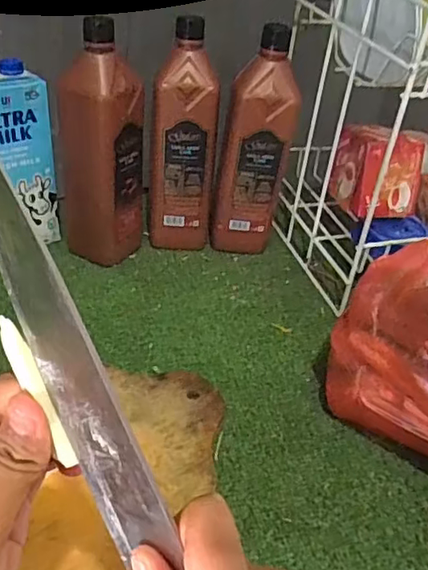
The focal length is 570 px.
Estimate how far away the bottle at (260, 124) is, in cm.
66.6
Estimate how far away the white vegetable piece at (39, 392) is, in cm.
21.1
